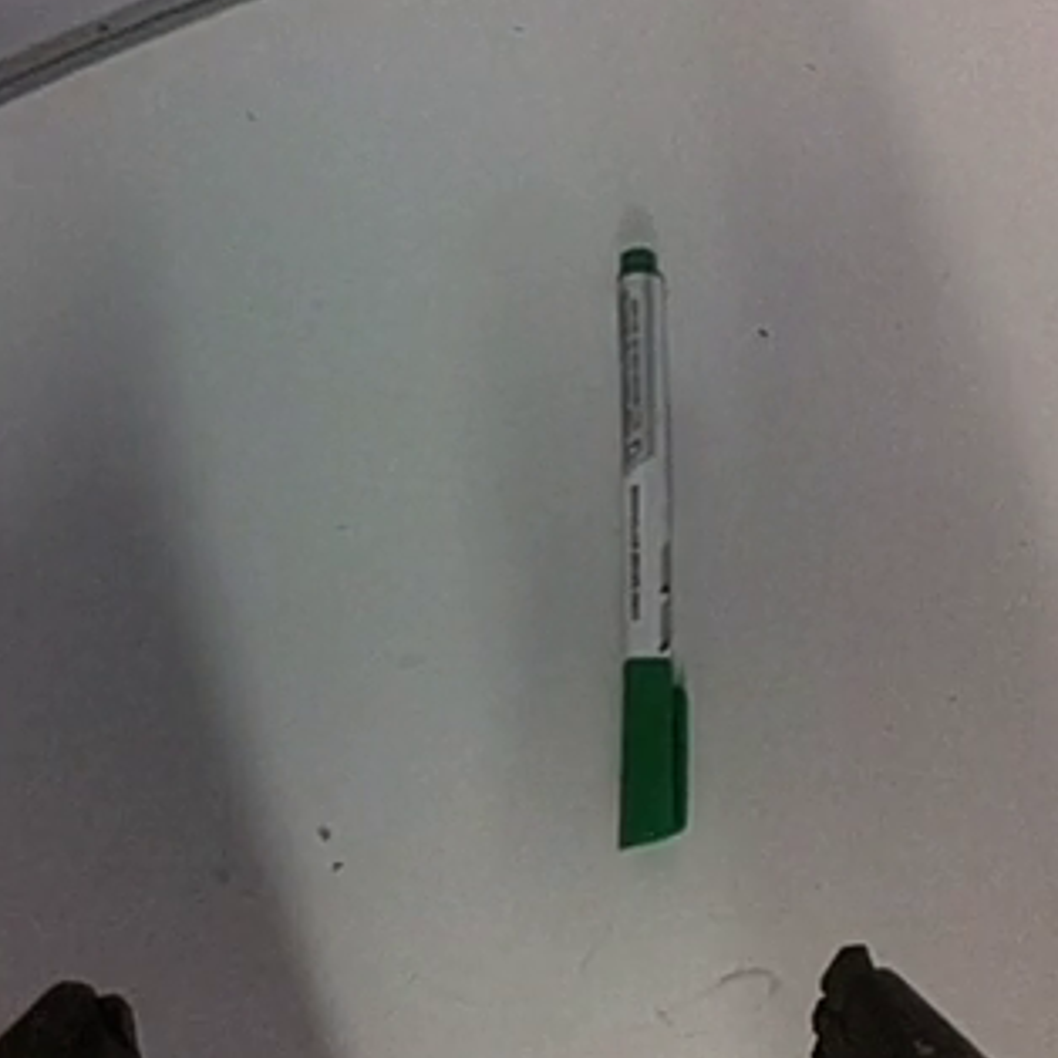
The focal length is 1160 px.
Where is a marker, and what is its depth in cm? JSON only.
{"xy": [651, 692], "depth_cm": 25.7}
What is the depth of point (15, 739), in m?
0.310
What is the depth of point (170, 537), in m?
0.312
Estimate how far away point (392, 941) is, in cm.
25.9
